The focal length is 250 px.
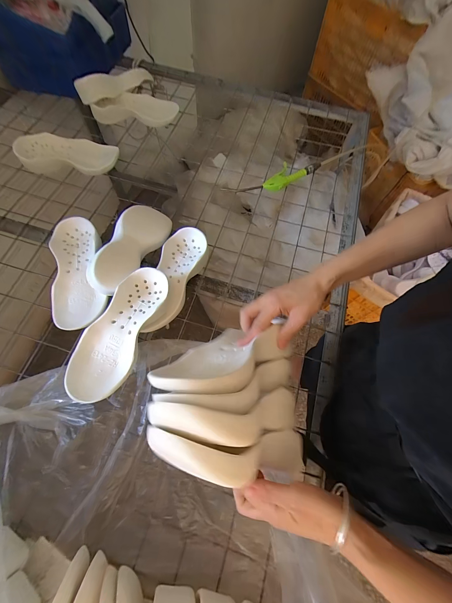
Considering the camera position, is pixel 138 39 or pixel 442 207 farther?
pixel 138 39

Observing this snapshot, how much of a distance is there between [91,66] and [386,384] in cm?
102.9

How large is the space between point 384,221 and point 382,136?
60.9cm

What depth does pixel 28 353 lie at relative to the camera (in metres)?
0.505

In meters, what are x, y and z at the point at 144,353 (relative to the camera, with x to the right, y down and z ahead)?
(-0.163, 0.103, 0.496)

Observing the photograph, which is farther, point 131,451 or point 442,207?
point 131,451

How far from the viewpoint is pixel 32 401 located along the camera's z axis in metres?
0.459

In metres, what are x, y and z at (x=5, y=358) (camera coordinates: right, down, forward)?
(-0.439, 0.114, 0.496)

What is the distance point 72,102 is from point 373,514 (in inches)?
49.66

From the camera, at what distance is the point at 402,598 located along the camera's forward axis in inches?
8.52

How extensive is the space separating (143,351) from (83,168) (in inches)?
20.37

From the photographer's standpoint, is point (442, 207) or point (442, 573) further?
point (442, 207)

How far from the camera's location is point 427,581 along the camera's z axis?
0.218 metres

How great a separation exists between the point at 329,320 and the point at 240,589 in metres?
0.477

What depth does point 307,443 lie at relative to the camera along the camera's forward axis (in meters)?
0.473

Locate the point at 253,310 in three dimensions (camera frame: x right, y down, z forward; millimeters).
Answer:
(41, 14, 364)

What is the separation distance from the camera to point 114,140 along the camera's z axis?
1098 mm

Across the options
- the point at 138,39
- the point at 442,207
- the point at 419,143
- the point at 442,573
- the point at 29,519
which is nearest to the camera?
the point at 442,573

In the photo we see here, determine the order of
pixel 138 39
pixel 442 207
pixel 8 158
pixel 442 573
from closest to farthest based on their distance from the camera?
pixel 442 573, pixel 442 207, pixel 8 158, pixel 138 39

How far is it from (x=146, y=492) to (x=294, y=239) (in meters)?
0.754

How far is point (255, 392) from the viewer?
0.932ft

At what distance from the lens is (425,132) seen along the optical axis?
116.1 centimetres

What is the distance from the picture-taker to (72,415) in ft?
1.449
